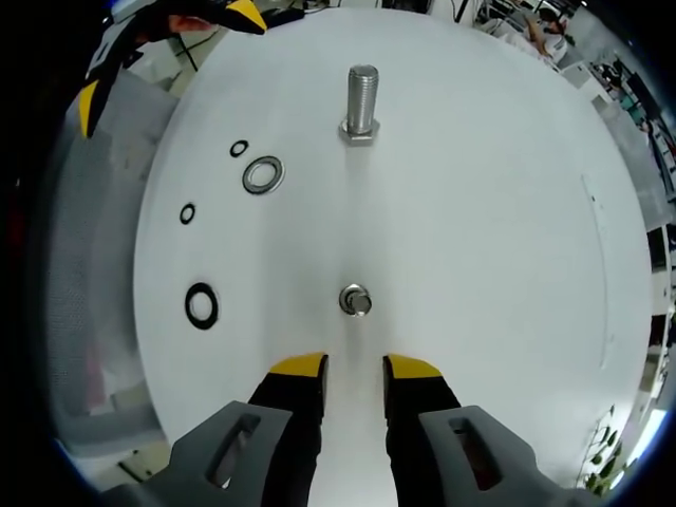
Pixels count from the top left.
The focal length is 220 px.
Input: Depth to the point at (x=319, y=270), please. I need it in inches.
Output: 5.8 in
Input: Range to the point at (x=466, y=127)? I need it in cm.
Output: 17.2 cm
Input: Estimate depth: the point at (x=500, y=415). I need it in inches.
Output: 5.0 in
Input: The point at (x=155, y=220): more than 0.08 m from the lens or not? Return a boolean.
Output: True
